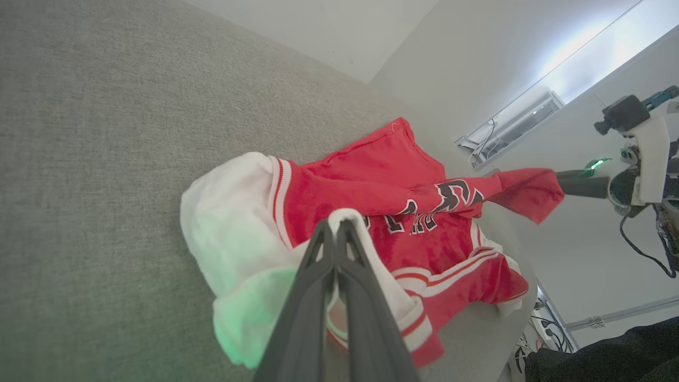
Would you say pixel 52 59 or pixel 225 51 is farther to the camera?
pixel 225 51

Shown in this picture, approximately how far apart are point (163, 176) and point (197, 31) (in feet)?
0.558

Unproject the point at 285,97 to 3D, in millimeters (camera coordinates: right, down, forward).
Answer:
(-52, -86, 254)

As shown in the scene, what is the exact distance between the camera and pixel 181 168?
0.152 metres

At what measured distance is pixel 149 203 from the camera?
0.133m

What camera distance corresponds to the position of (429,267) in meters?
0.251

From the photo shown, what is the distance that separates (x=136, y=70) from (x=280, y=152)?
111mm

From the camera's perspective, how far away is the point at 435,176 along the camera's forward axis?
36.8 cm

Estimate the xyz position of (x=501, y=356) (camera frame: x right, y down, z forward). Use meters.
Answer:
(0.173, 0.181, 0.268)

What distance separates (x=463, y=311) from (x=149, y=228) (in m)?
0.283

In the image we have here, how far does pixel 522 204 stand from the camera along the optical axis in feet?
1.085

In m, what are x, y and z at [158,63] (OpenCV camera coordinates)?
(-0.131, -0.089, 0.186)

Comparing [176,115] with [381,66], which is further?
[381,66]

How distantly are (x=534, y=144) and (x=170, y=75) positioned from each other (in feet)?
4.988

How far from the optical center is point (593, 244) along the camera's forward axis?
3.470ft

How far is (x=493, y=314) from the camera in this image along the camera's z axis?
300 millimetres

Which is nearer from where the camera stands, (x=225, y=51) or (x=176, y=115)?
(x=176, y=115)

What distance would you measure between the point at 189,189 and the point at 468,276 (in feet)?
0.809

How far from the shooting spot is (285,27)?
0.513m

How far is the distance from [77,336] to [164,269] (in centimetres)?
3.8

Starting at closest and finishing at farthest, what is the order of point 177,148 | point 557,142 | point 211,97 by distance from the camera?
point 177,148 → point 211,97 → point 557,142

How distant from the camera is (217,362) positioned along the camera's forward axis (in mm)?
120

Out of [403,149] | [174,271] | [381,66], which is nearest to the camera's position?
[174,271]
